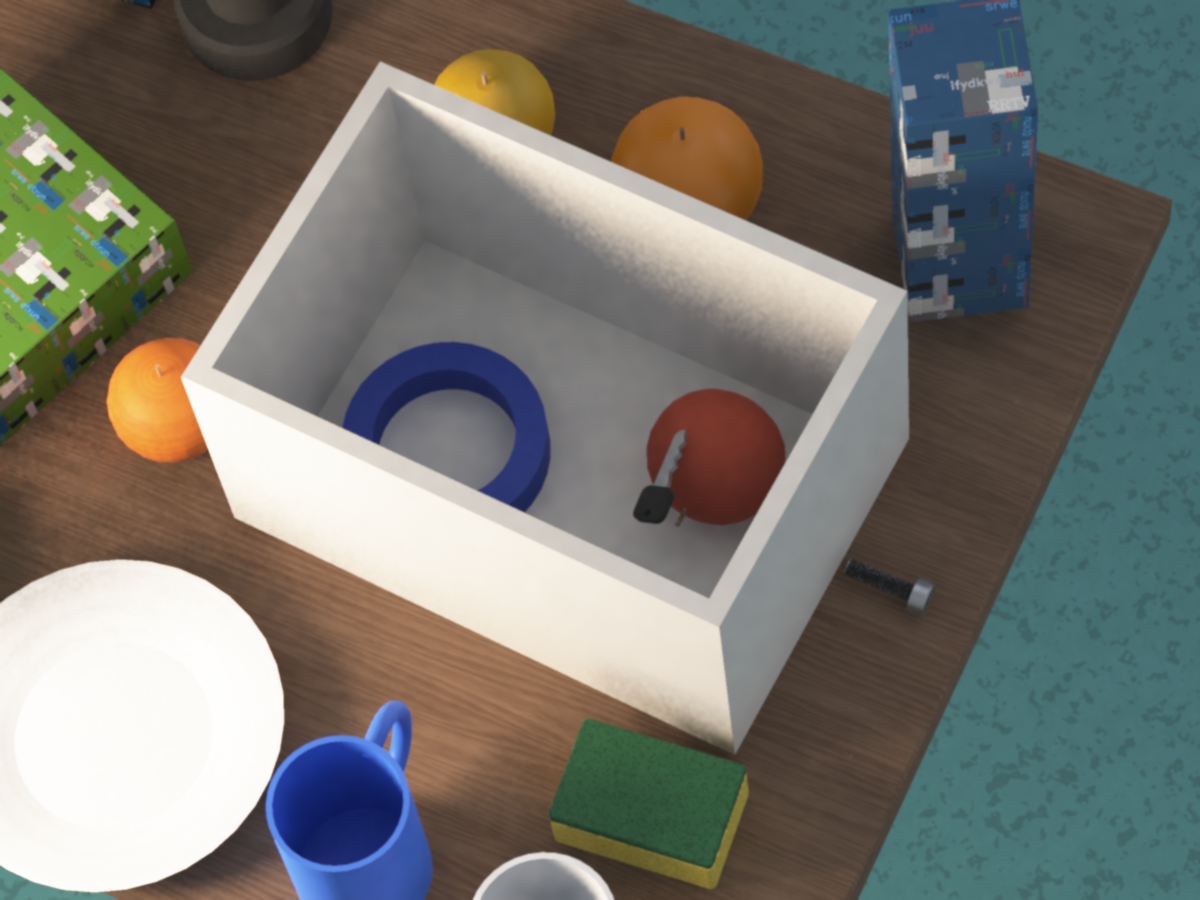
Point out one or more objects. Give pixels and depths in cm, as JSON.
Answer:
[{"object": "plate", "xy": [129, 724], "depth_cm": 210.5}, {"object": "bolt", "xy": [894, 585], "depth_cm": 209.6}]

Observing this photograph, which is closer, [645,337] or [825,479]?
[825,479]

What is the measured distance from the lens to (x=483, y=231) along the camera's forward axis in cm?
216.3

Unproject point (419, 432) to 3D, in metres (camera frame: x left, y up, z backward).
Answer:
(0.096, 0.009, -2.165)

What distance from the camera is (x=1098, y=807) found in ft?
9.871

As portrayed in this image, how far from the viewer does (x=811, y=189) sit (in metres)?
2.214

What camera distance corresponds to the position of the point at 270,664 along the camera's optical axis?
2.095 metres

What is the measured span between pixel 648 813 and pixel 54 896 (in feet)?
3.651

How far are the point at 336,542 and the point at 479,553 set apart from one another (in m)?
0.126

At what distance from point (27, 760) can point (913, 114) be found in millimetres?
568

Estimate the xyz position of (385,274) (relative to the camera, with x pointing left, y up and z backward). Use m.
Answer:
(0.115, 0.094, -2.178)

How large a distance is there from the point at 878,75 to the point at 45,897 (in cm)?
94.0

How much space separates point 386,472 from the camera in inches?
77.61

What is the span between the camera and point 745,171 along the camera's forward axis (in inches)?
84.80

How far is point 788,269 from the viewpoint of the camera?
2.012 metres

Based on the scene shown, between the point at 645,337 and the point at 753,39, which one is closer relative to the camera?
the point at 645,337

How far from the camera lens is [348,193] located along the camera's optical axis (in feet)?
6.810

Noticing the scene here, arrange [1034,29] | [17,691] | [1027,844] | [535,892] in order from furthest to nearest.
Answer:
[1034,29], [1027,844], [17,691], [535,892]
